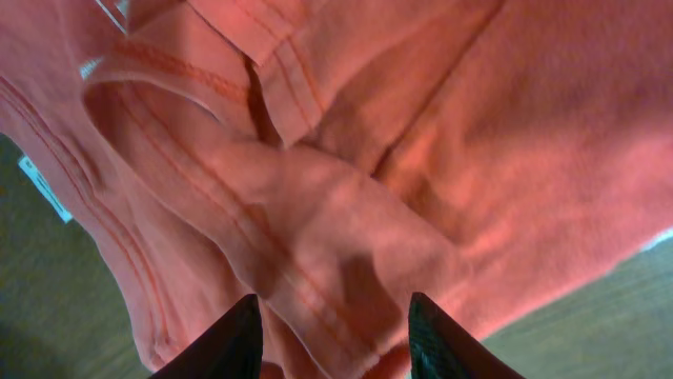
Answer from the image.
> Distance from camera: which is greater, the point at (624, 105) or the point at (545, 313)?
Looks like the point at (545, 313).
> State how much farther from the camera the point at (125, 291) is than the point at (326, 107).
5.3 cm more distance.
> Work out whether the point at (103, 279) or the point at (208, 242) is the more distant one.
The point at (103, 279) is farther.
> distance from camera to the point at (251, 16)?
10.6 cm from the camera.
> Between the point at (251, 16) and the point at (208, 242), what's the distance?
I get 8.6 cm.
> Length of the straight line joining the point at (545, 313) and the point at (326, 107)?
About 11.5 cm, straight-line.
